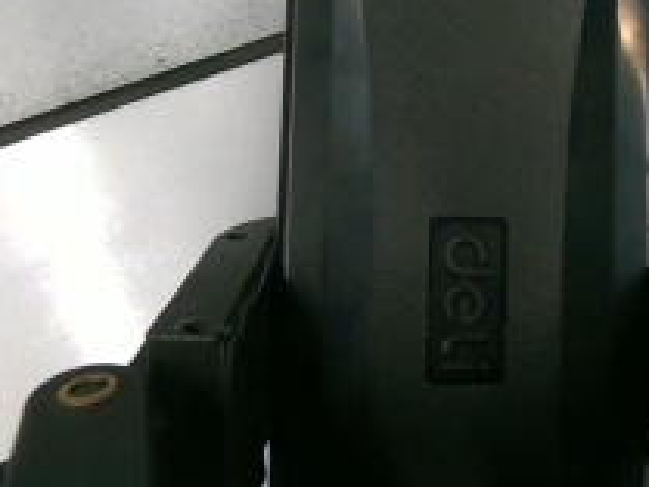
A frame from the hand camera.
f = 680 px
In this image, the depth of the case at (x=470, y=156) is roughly 75 mm.
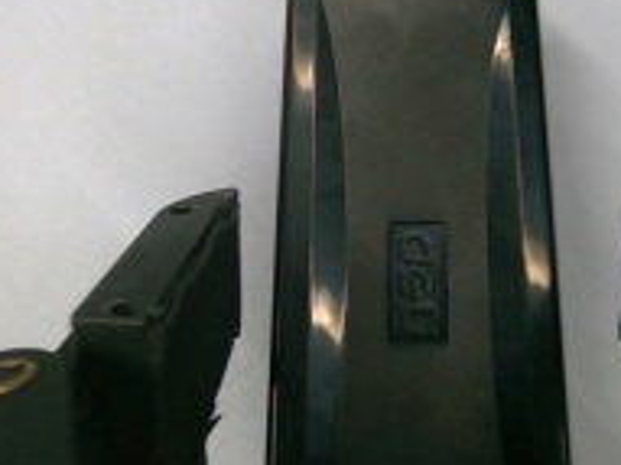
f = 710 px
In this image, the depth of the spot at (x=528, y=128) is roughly 124 mm.
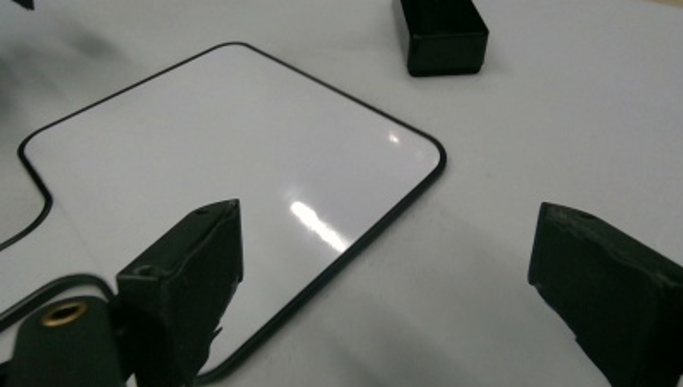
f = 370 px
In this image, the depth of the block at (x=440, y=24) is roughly 231 mm.
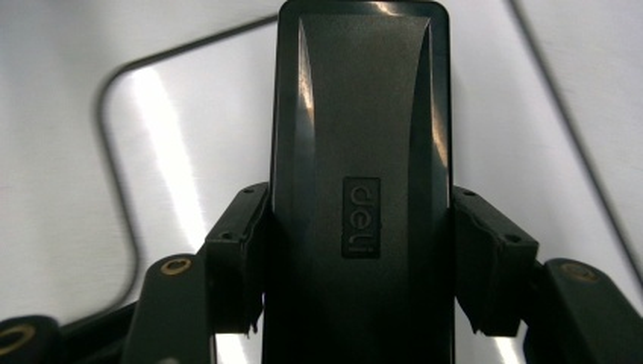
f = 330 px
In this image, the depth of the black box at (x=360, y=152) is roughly 79 mm.
